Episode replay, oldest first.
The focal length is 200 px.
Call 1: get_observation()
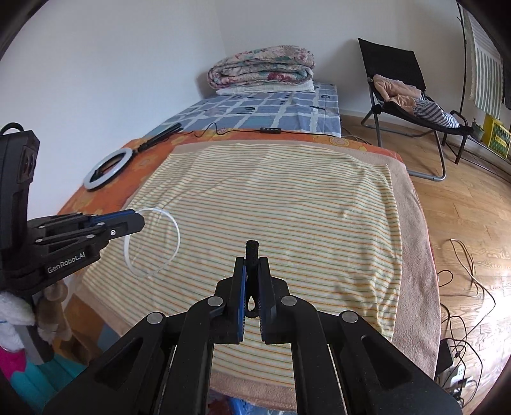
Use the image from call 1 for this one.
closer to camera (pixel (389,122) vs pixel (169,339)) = pixel (169,339)
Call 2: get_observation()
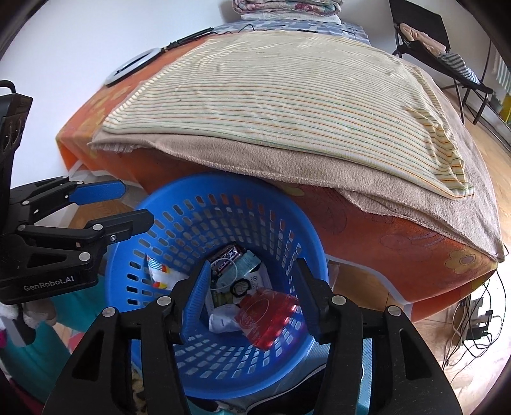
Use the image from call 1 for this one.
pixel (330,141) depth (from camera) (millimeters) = 515
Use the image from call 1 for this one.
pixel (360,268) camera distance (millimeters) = 238
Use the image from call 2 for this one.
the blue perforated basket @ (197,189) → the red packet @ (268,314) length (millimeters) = 183
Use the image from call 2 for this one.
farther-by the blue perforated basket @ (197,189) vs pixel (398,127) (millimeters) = 84
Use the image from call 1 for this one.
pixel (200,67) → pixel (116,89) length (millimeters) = 773
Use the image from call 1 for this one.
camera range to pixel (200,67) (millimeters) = 1173
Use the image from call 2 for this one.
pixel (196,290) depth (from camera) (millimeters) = 88
